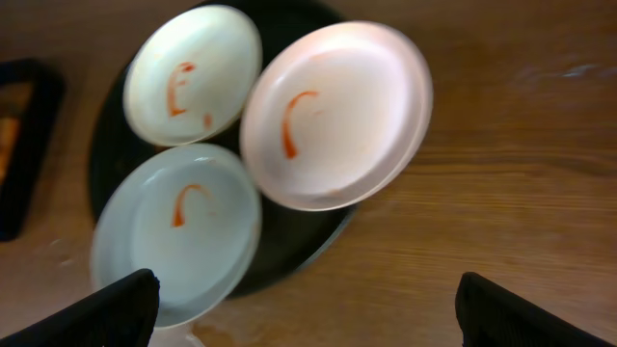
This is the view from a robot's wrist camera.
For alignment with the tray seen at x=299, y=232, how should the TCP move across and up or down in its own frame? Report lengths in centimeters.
0.7 centimetres to the left, then 10.8 centimetres down
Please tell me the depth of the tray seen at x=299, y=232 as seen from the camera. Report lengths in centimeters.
30.3 centimetres
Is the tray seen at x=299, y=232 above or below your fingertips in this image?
above
